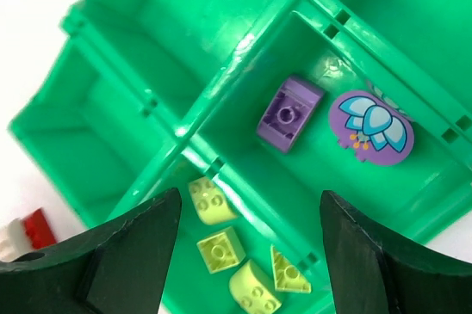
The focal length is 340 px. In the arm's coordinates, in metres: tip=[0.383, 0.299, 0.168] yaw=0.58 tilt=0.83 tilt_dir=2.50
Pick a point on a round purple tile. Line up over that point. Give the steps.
Round purple tile: pixel (371, 125)
Where the gripper would land: (318, 157)
Error right in the picture ≈ 0.045 m
Error up in the picture ≈ 0.028 m
Picture right, in the arm's axes = (cos(yaw), sin(yaw)) = (cos(0.58), sin(0.58)) = (0.836, 0.548)
Picture up, in the arm's axes = (-sin(yaw), cos(yaw)) = (-0.548, 0.836)
Move = error right × picture right + error up × picture up = 0.045 × (0.836, 0.548) + 0.028 × (-0.548, 0.836) = (0.022, 0.048) m
New position = tip + move = (0.383, 0.299) + (0.022, 0.048) = (0.405, 0.347) m
Length of the move = √(0.022² + 0.048²) = 0.053 m
Lined up already (within 0.02 m)? 0.053 ≥ 0.02, so no
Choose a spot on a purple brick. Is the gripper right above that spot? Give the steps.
Purple brick: pixel (285, 113)
Where the gripper would land: (318, 157)
Error right in the picture ≈ -0.023 m
Error up in the picture ≈ 0.038 m
Picture right, in the arm's axes = (cos(yaw), sin(yaw)) = (cos(0.58), sin(0.58)) = (0.836, 0.548)
Picture up, in the arm's axes = (-sin(yaw), cos(yaw)) = (-0.548, 0.836)
Move = error right × picture right + error up × picture up = -0.023 × (0.836, 0.548) + 0.038 × (-0.548, 0.836) = (-0.040, 0.019) m
New position = tip + move = (0.383, 0.299) + (-0.040, 0.019) = (0.343, 0.318) m
Length of the move = √((-0.040)² + 0.019²) = 0.044 m
Lined up (within 0.02 m)? 0.044 ≥ 0.02, so no
